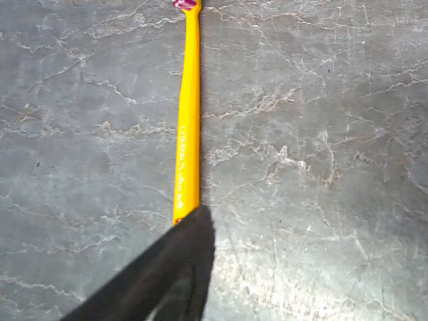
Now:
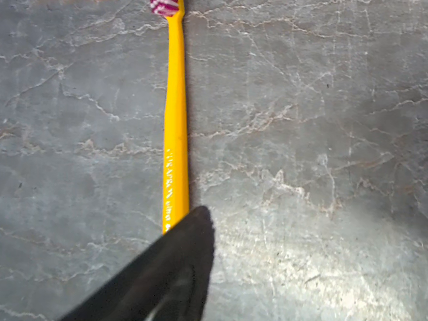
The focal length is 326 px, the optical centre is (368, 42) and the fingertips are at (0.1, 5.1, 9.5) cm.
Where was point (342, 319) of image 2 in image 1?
[339, 279]
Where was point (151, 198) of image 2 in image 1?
[163, 173]
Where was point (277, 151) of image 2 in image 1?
[281, 129]
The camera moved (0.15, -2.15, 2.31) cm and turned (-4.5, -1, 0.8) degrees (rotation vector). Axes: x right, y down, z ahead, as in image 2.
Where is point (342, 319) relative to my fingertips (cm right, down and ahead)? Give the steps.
Same point in image 1: (339, 279)
Lens distortion: small
Corrected for the turn = (339, 279) rotated by (4.5, 1, -0.8) degrees = (349, 242)
Parallax in y = 242 − 319 = -77 px
Pixels from centre = 242 − 42 = 200 px
Depth = (focal length × move down − pixels from centre × move ahead) / parallax = (326 × (-2.15) − 200 × 2.31) / (-77) = (-700.9 − 462) / (-77) = -1162.9 / (-77) = 15.1 cm
Right of the camera ≈ -1.2 cm
Down from the camera ≈ 12.0 cm
From the fingertips = (right, down, depth) − fingertips = (-1.2, 12.0, 15.1) − (0.1, 5.1, 9.5) = (-1.3, 6.9, 5.6) cm
Between the fingers? no
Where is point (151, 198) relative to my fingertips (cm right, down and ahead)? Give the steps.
Same point in image 1: (163, 173)
Lens distortion: small
Corrected for the turn = (163, 173) rotated by (4.5, 1, -0.8) degrees = (178, 146)
Parallax in y = 146 − 198 = -52 px
Pixels from centre = 146 − 42 = 104 px
Depth = (focal length × move down − pixels from centre × move ahead) / parallax = (326 × (-2.15) − 104 × 2.31) / (-52) = (-700.9 − 240.24) / (-52) = -941.14 / (-52) = 18.1 cm
Right of the camera ≈ -12.1 cm
Down from the camera ≈ 8.1 cm
From the fingertips = (right, down, depth) − fingertips = (-12.1, 8.1, 18.1) − (0.1, 5.1, 9.5) = (-12.2, 3.0, 8.6) cm
Between the fingers? no
